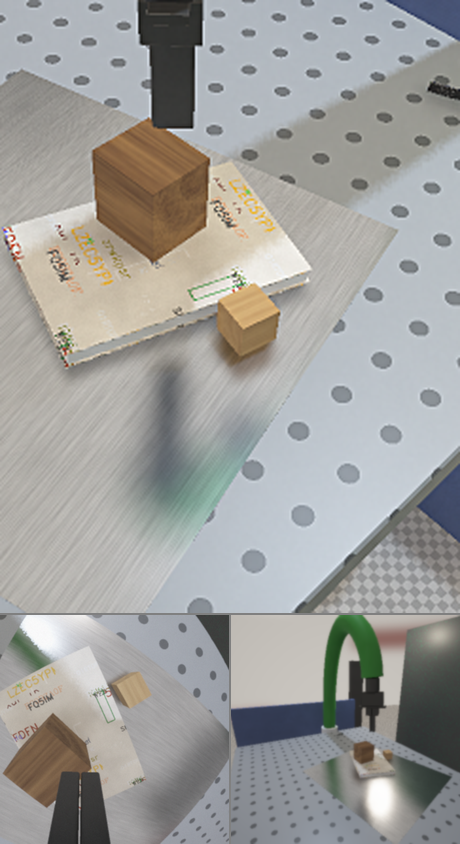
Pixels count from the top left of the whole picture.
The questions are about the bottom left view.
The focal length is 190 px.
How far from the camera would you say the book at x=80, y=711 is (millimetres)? 192 millimetres
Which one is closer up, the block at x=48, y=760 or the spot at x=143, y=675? the block at x=48, y=760
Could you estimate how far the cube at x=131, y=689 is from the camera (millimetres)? 183 millimetres
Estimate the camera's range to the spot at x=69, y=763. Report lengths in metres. 0.141 metres
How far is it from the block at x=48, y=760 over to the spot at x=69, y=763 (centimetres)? 1.7 centimetres
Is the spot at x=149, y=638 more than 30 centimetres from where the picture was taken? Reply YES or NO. NO
